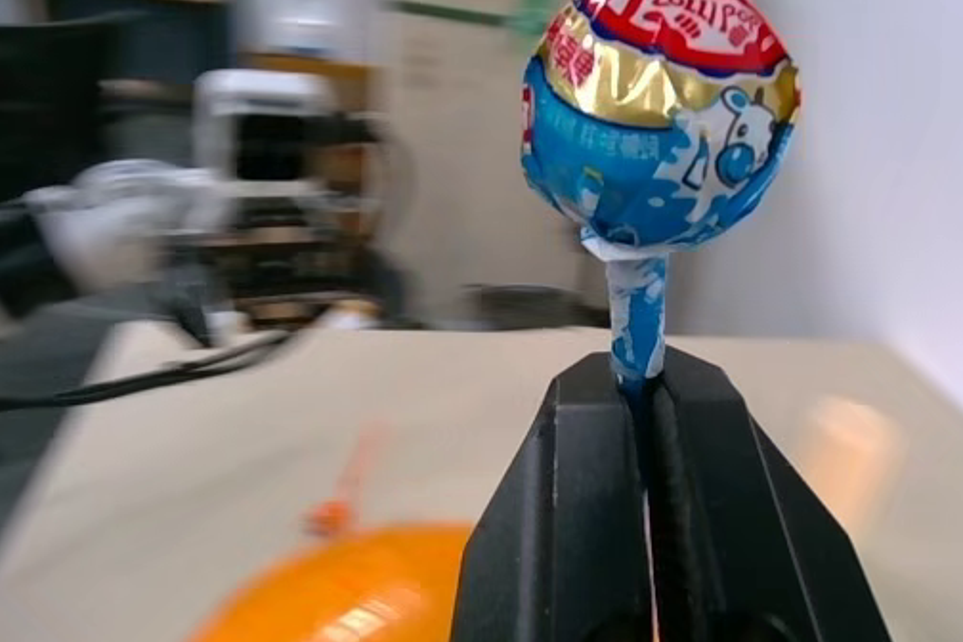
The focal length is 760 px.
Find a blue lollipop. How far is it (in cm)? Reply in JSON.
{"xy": [658, 115], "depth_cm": 7.6}
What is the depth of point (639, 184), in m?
0.078
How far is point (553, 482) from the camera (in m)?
0.069
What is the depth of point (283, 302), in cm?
33.4
